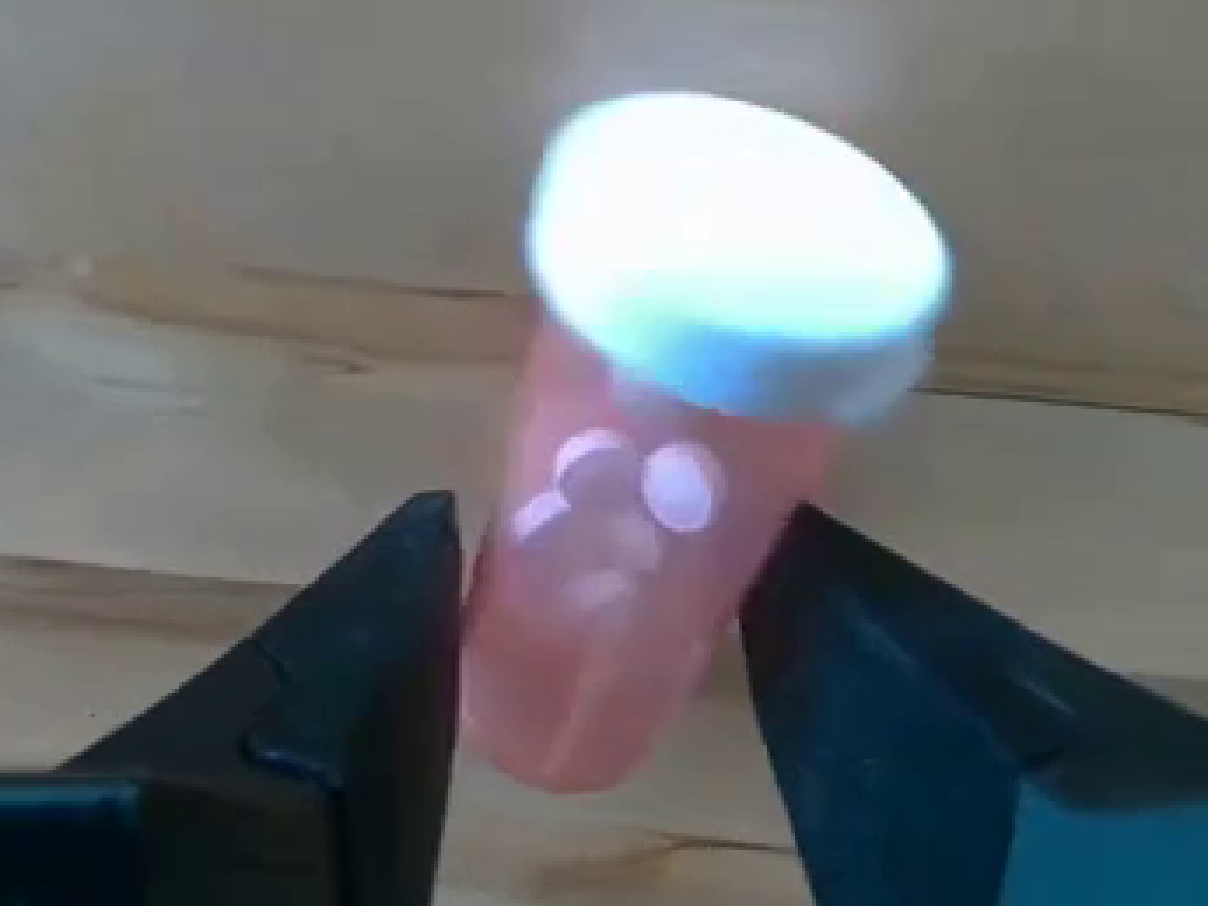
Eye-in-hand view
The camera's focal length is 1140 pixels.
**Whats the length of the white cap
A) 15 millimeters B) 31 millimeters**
B

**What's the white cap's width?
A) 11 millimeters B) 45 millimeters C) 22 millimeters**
C

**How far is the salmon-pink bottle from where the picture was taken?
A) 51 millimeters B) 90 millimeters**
B

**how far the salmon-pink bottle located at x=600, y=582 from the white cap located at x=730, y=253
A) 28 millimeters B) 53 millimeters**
A

